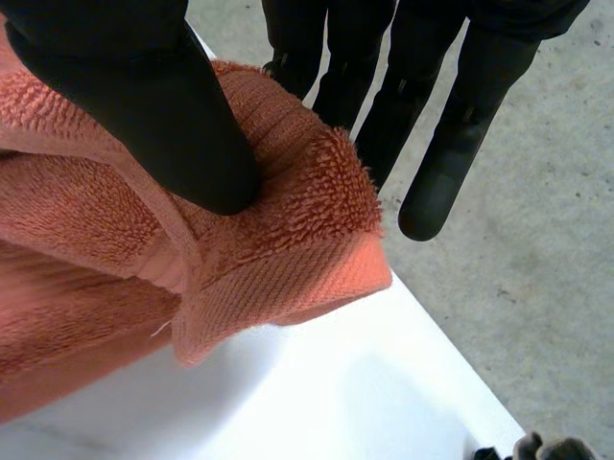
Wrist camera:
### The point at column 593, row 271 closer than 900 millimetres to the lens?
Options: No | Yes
Yes

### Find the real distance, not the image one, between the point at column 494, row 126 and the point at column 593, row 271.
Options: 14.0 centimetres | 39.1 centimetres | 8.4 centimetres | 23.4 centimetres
23.4 centimetres

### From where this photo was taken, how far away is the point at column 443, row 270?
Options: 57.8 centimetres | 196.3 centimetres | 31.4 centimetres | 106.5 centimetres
57.8 centimetres

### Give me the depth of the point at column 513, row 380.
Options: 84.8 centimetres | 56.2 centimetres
56.2 centimetres

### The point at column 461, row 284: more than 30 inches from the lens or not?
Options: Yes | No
No

